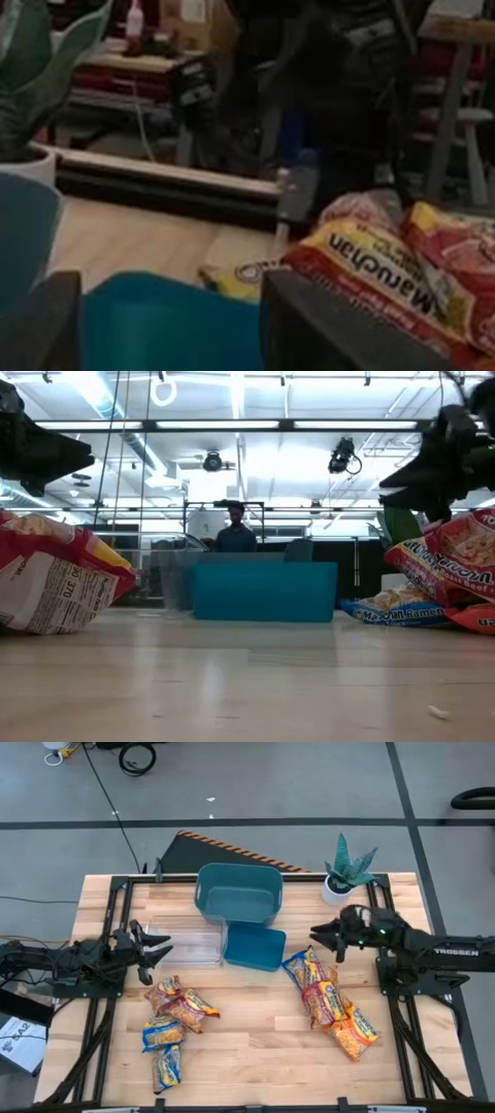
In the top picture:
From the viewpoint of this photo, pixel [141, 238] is 68 cm away.
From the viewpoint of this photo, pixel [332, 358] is 8 cm away.
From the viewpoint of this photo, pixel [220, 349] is 44 cm away.
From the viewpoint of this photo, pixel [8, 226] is 45 cm away.
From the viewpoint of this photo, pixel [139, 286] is 44 cm away.
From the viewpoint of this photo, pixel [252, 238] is 72 cm away.
